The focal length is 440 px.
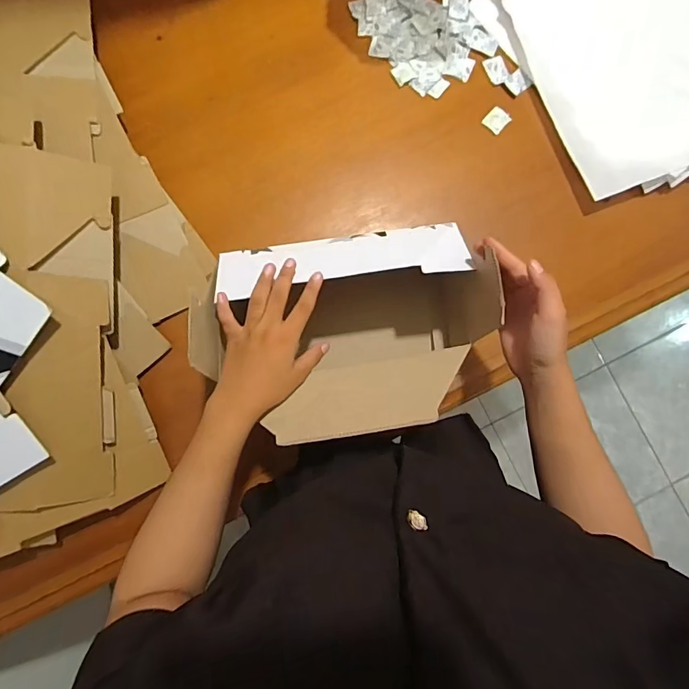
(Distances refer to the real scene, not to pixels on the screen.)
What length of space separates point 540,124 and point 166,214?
1.746 ft

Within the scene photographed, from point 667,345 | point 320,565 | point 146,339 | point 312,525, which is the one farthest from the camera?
point 667,345

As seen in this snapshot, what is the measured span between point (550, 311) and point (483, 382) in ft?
0.722

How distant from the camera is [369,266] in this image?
0.489 m

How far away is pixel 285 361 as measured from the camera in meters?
0.441

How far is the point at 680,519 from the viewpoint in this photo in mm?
1213

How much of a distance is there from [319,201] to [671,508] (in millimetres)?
1289

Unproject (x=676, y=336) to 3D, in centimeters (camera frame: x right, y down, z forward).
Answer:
(105.0, -2.4, 140.0)

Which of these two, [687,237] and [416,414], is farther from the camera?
[687,237]

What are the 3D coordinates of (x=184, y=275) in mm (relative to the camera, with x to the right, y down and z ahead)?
(-215, -92, 595)

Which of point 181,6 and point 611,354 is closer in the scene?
point 181,6

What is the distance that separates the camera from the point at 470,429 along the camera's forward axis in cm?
52.0

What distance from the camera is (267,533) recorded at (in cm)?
29.1

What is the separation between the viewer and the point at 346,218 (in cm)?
61.7

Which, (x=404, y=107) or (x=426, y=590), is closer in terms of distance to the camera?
(x=426, y=590)

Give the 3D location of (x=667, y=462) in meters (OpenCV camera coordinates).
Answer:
(0.964, 0.352, 1.321)

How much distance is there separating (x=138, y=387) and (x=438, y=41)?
62.9 cm

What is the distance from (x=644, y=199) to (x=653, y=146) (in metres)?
0.074

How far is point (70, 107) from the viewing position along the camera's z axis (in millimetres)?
550

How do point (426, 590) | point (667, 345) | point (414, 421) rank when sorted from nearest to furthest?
point (426, 590)
point (414, 421)
point (667, 345)

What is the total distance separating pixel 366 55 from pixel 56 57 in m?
0.404

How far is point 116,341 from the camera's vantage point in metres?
0.554

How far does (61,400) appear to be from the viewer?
1.600 feet
